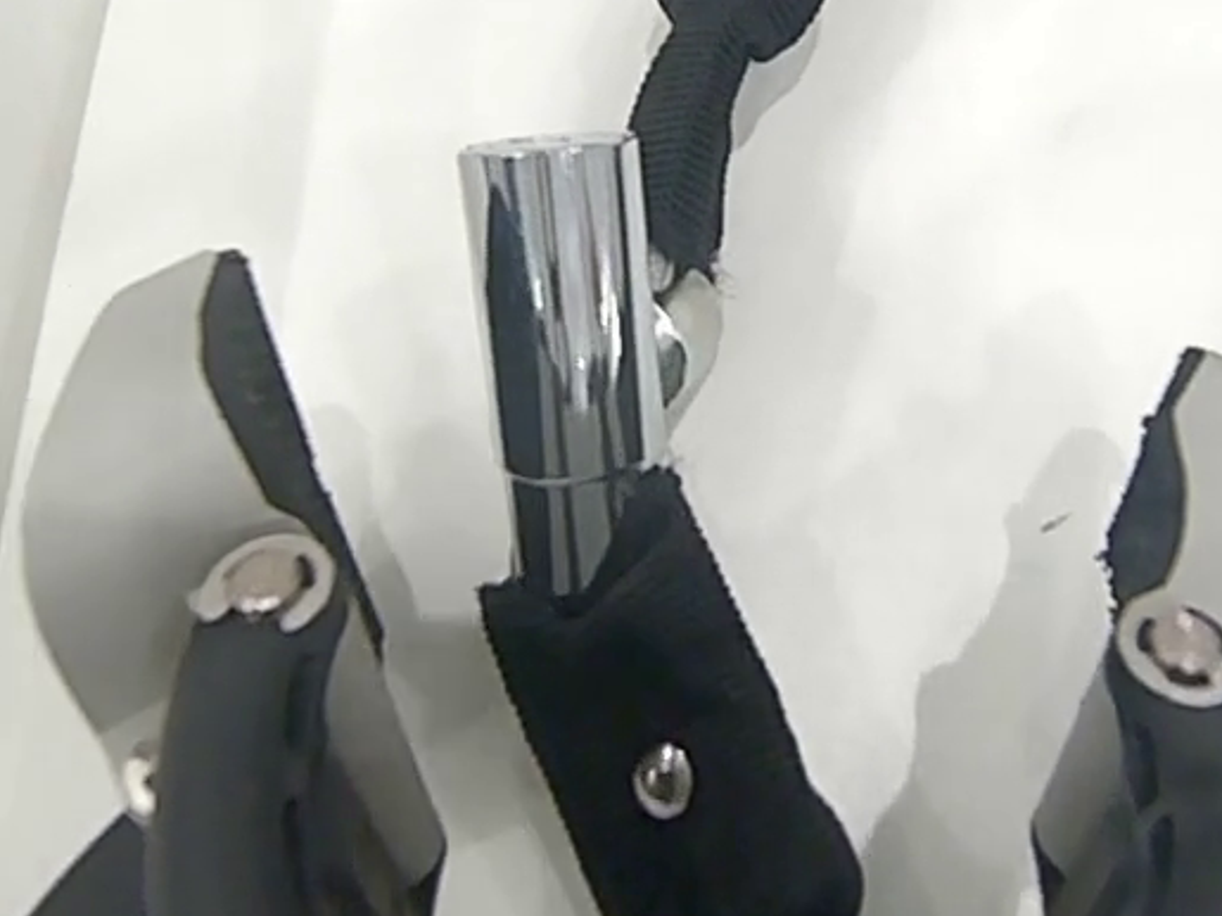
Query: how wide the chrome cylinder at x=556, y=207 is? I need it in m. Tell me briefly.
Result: To fit around the chrome cylinder at x=556, y=207, the fingers should spread 0.017 m.
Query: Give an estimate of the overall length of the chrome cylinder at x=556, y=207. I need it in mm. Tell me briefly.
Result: The longest side of the chrome cylinder at x=556, y=207 is approximately 44 mm.
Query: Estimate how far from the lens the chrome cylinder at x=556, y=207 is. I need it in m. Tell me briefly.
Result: The depth of the chrome cylinder at x=556, y=207 is 0.111 m.
